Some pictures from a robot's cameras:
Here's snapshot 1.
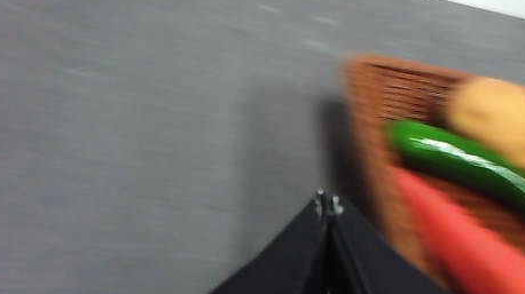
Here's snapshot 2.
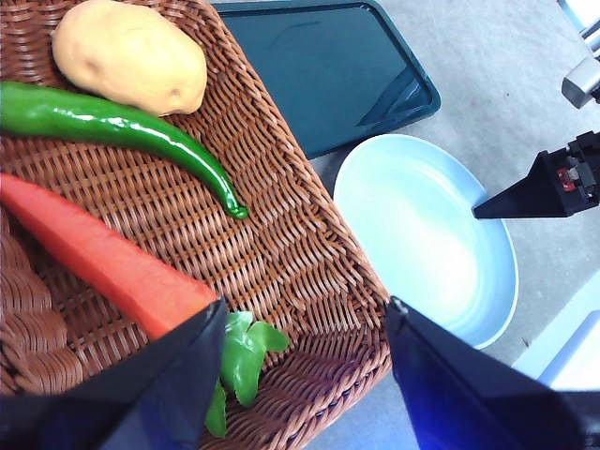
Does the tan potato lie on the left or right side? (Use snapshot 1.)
right
